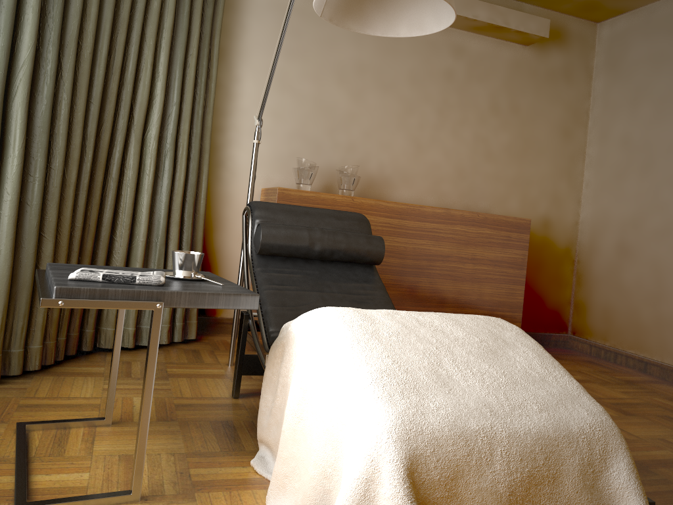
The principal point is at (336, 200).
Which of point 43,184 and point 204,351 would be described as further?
point 204,351

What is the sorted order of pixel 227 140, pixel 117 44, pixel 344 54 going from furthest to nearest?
1. pixel 344 54
2. pixel 227 140
3. pixel 117 44

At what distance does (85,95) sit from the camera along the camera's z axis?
97.4 inches

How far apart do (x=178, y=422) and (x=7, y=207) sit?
40.1 inches

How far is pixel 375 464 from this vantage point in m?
1.09

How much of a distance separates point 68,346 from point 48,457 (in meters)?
1.06

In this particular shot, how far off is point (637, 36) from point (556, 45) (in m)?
0.53

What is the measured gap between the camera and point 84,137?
2531 millimetres

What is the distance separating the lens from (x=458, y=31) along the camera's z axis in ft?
13.3

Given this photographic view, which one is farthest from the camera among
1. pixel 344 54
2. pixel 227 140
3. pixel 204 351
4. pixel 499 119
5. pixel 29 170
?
pixel 499 119

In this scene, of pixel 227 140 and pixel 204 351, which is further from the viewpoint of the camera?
pixel 227 140

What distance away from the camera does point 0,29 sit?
6.90ft

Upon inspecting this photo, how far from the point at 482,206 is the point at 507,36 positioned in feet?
3.96

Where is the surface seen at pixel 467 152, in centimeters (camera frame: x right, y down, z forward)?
(92, -34, 406)

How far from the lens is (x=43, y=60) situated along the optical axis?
2276 millimetres

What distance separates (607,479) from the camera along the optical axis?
122 centimetres

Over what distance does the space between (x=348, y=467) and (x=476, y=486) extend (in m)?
0.25

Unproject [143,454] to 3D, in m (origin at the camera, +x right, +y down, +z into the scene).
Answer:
(-0.48, 0.63, 1.44)

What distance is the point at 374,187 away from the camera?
151 inches

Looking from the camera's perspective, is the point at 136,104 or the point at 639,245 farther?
the point at 639,245

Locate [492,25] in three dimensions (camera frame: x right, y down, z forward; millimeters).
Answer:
(1049, -1171, 3902)

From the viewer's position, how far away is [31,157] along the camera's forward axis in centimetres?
226

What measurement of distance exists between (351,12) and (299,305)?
1.09m
